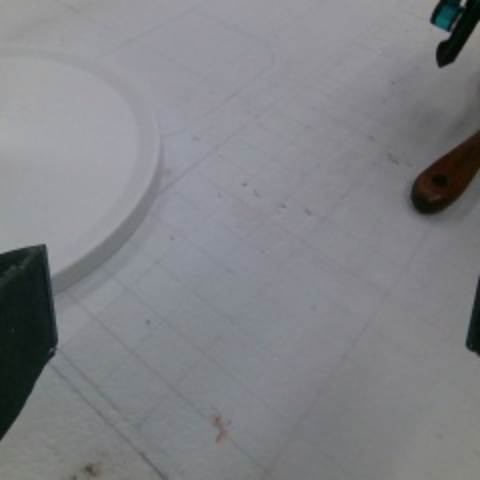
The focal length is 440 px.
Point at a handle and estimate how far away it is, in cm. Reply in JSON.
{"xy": [443, 181], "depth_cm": 24.2}
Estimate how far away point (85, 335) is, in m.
0.19
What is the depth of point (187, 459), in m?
0.16
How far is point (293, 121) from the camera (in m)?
0.28
